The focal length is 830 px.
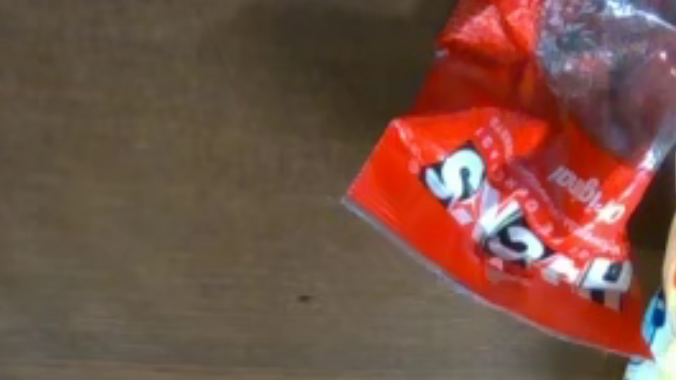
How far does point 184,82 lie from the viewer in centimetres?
28.9

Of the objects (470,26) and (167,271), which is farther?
(167,271)

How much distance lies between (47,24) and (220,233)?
90 millimetres

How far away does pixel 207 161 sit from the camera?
291 mm

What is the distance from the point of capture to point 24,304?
0.295 m

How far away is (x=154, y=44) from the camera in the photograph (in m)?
0.288

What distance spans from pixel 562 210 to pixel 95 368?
0.565ft

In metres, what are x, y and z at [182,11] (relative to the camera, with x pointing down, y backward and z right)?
(-0.059, -0.287, -0.052)

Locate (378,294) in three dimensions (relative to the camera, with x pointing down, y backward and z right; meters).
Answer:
(0.038, -0.294, 0.015)

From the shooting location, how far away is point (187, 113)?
0.950 feet

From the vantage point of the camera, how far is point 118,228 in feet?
0.960

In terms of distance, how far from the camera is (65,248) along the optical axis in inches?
11.55

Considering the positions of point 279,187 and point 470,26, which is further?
point 279,187

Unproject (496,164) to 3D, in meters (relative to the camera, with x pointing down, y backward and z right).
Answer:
(-0.007, -0.249, 0.047)

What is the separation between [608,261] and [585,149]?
3.7cm

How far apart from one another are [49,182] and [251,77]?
3.10 inches

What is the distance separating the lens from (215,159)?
0.953ft

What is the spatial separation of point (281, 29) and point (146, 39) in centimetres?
4.6

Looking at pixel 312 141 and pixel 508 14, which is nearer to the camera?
pixel 508 14

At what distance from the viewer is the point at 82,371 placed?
0.297 m

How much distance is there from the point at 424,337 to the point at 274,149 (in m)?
0.086
